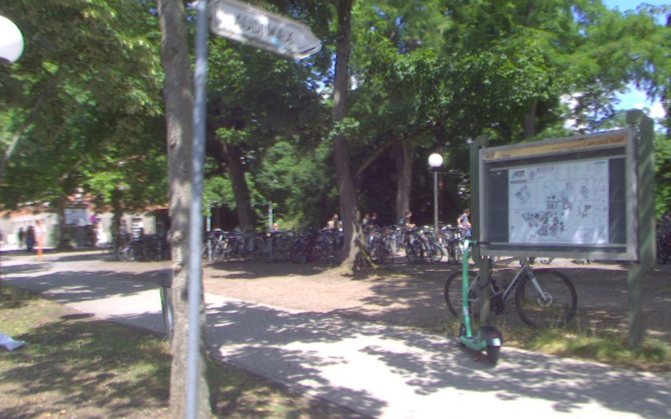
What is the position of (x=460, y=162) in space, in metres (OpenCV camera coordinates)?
(8.19, -2.93, 38.22)

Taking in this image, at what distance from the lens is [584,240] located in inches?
236

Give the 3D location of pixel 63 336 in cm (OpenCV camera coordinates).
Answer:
(-358, 161, 769)

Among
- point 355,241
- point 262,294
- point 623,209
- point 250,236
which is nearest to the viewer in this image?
point 623,209

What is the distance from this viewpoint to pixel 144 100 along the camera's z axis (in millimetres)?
12090

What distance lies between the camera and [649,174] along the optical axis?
543 cm

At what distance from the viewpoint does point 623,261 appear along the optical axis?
5596mm

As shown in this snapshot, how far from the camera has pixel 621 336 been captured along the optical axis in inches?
242

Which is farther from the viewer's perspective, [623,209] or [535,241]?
[535,241]

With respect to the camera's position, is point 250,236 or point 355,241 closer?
point 355,241

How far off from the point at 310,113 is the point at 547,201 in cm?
723

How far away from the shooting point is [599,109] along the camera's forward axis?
3198 cm

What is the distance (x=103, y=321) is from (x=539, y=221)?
6.35 m

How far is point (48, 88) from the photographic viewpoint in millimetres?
13089

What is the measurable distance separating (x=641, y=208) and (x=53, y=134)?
41.8 ft

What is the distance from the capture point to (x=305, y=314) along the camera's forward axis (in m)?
8.86

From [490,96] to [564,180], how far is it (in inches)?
271

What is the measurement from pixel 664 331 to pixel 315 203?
120ft

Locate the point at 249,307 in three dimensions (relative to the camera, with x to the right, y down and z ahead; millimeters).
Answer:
(-1441, 1588, 9759)

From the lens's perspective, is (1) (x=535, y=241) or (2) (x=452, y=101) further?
(2) (x=452, y=101)

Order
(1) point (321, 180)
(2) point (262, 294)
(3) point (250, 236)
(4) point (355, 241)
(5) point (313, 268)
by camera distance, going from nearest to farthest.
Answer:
(2) point (262, 294), (4) point (355, 241), (5) point (313, 268), (3) point (250, 236), (1) point (321, 180)

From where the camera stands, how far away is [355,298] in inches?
418

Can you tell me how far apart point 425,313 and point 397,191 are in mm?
25929
